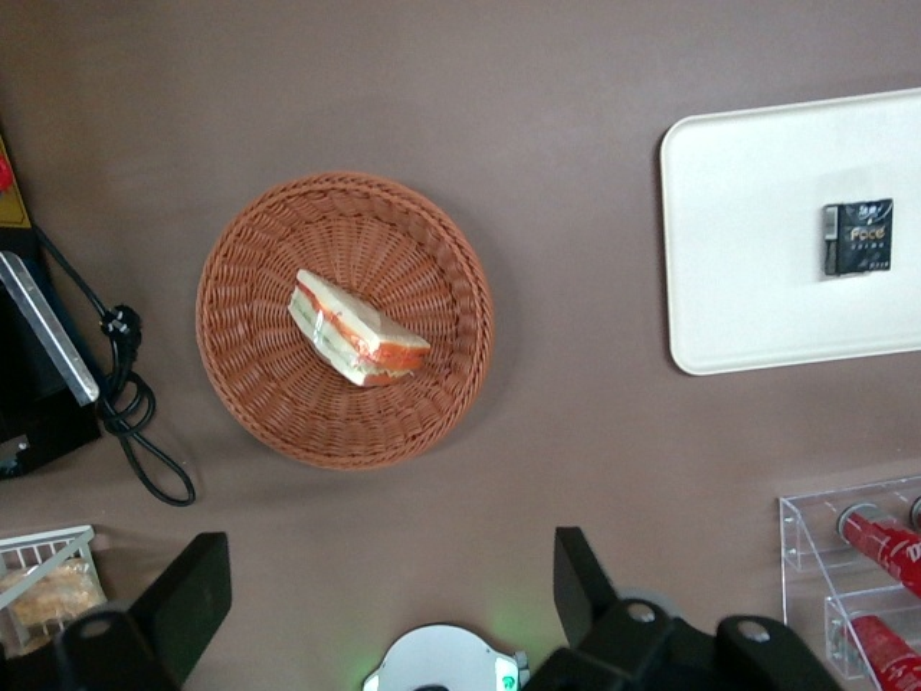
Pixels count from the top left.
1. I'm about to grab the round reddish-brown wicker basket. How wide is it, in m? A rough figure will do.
0.29
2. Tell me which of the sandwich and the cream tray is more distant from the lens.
cream tray
